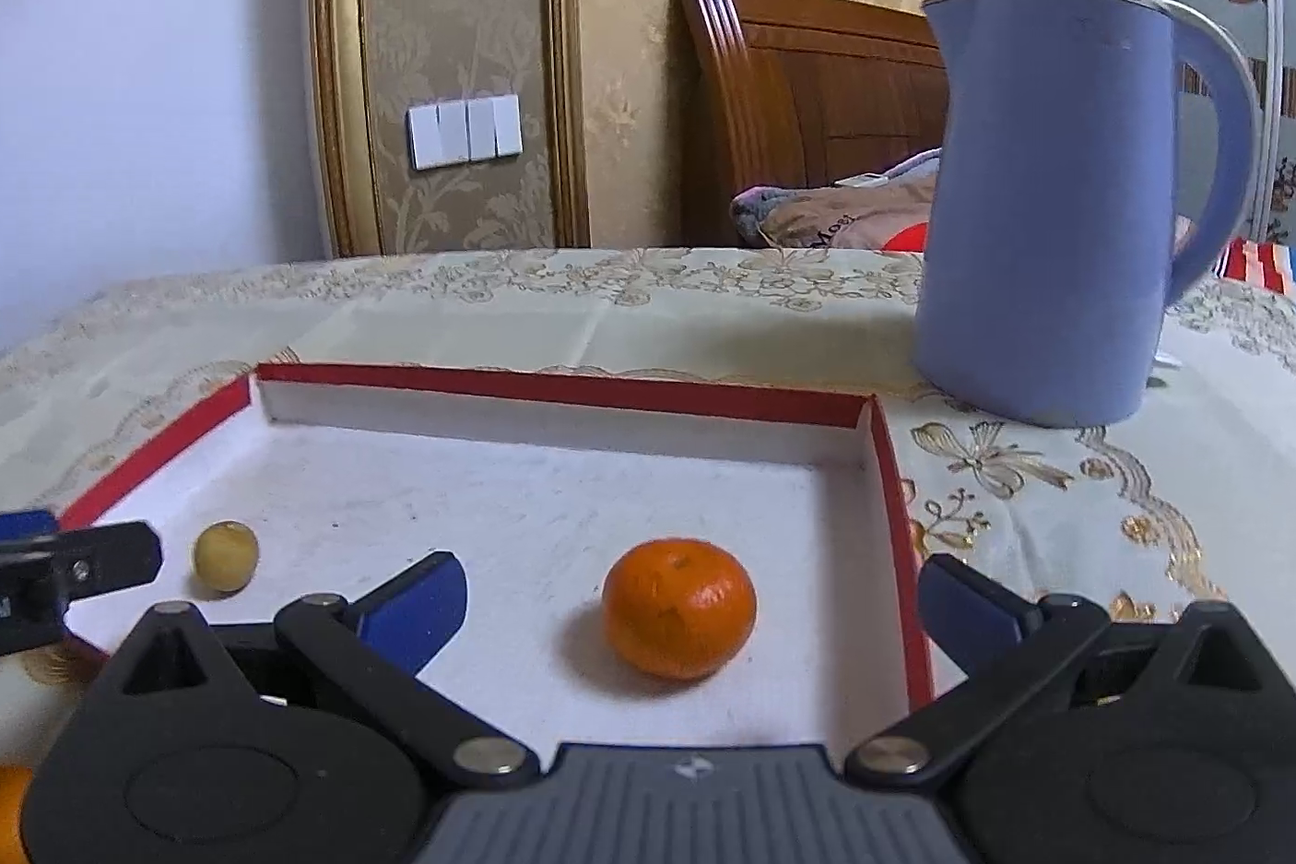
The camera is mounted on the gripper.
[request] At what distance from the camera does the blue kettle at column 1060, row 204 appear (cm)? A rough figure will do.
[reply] 29 centimetres
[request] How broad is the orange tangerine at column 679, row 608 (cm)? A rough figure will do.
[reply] 4 centimetres
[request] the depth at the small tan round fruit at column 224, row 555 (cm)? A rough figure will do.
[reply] 20 centimetres
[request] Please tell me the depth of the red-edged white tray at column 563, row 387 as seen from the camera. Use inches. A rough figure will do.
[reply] 12 inches
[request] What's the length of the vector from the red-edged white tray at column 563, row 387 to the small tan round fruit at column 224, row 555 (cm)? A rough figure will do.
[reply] 16 centimetres
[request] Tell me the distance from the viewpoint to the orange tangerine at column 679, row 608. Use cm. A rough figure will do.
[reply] 18 centimetres
